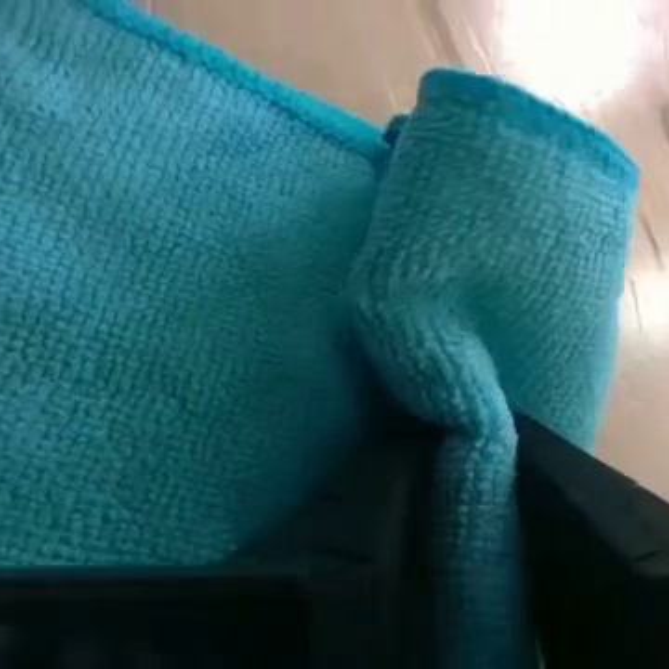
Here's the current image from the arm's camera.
Where does the turquoise towel at 145,257 sit, left or right, with respect to the gripper?
Answer: left
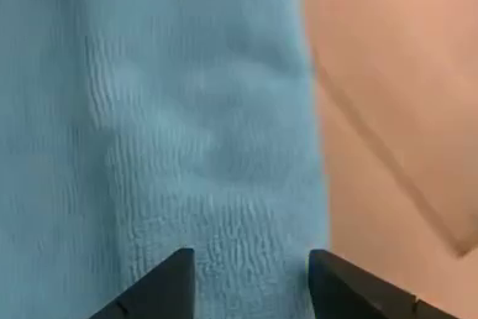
Where does the towel at 84,130 sit, left or right, with respect to the gripper?
Answer: left
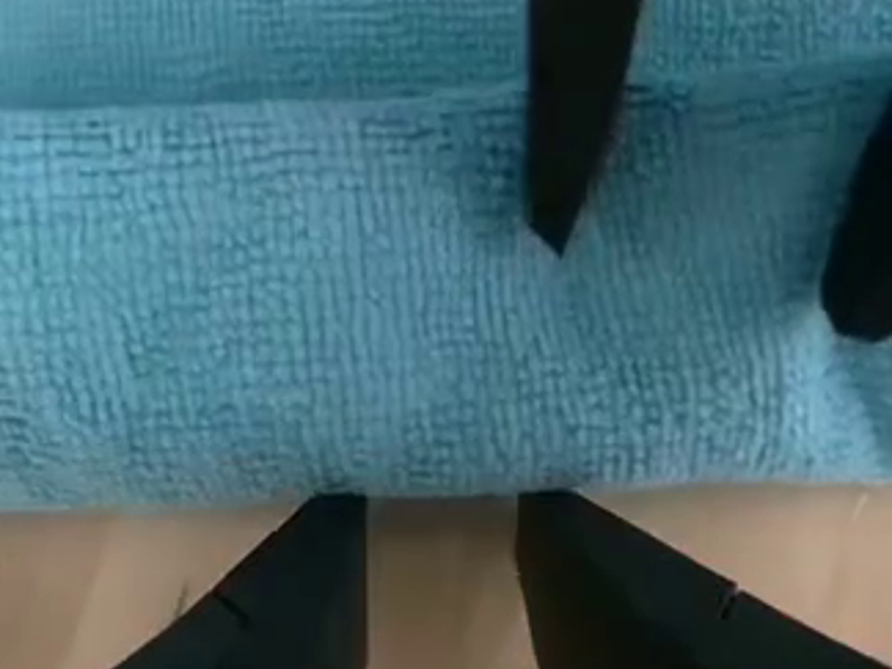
Where does the turquoise towel at 39,232 sit, left or right, with respect to the gripper?
Answer: left
